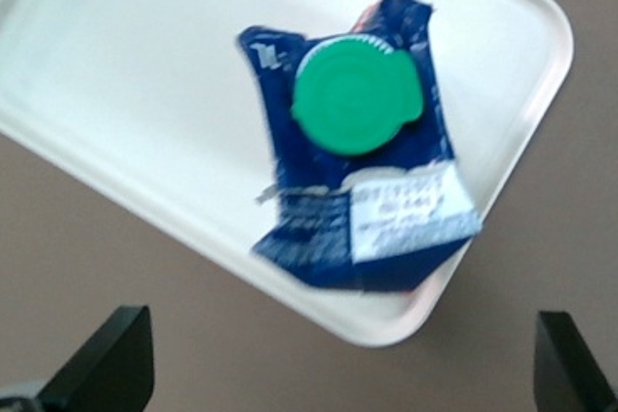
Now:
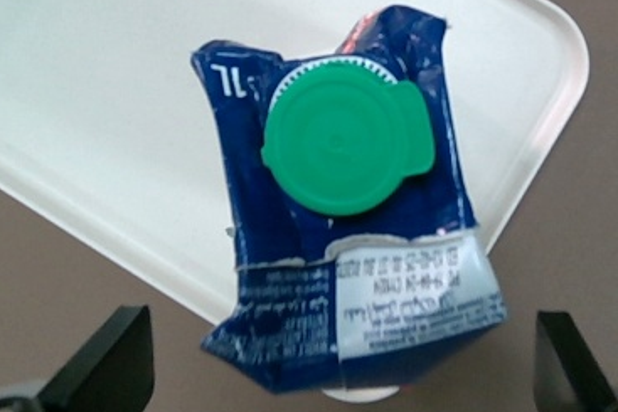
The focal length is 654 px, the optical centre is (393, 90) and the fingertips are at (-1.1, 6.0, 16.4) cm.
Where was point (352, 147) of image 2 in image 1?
[361, 102]
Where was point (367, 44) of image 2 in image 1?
[372, 25]
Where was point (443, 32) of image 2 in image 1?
[430, 14]
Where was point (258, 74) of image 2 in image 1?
[287, 51]
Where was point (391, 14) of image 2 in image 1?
[389, 1]
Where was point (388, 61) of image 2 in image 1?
[388, 37]
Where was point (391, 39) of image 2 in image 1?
[390, 21]
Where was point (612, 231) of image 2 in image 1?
[597, 193]
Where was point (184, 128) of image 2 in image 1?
[218, 109]
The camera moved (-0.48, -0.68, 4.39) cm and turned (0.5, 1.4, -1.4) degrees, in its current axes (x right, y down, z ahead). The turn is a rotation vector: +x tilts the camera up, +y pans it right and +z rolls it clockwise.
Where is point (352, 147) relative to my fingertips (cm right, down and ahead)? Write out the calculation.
Match in image 1: (361, 102)
Lens distortion: small
Without the rotation = (361, 102) rotated by (-0.5, -1.4, 1.4) degrees = (345, 107)
Parallax in y = 107 − 147 = -40 px
Pixels from centre = 107 − 90 = 17 px
Depth = (focal length × move down − pixels from centre × move ahead) / parallax = (654 × (-0.68) − 17 × 4.39) / (-40) = (-444.72 − 74.63) / (-40) = -519.35 / (-40) = 13.0 cm
Right of the camera = (x − centre x) × depth / focal length = (352 − 393) × 13.0 / 654 = -0.8 cm
Down from the camera = (y − centre y) × depth / focal length = (147 − 90) × 13.0 / 654 = 1.1 cm
Offset = (right, down, depth) − fingertips = (-0.8, 1.1, 13.0) − (-1.1, 6.0, 16.4) = (0.3, -4.9, -3.4) cm
Between the fingers? no
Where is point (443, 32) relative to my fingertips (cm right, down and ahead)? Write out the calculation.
Match in image 1: (430, 14)
Lens distortion: small
Without the rotation = (430, 14) rotated by (-0.5, -1.4, 1.4) degrees = (416, 21)
Parallax in x = 416 − 443 = -27 px
Pixels from centre = 416 − 393 = 23 px
Depth = (focal length × move right − pixels from centre × move ahead) / parallax = (654 × (-0.48) − 23 × 4.39) / (-27) = (-313.92 − 100.97) / (-27) = -414.89 / (-27) = 15.4 cm
Right of the camera = (x − centre x) × depth / focal length = (443 − 393) × 15.4 / 654 = 1.2 cm
Down from the camera = (y − centre y) × depth / focal length = (32 − 90) × 15.4 / 654 = -1.4 cm
Offset = (right, down, depth) − fingertips = (1.2, -1.4, 15.4) − (-1.1, 6.0, 16.4) = (2.3, -7.4, -1.0) cm
Between the fingers? no
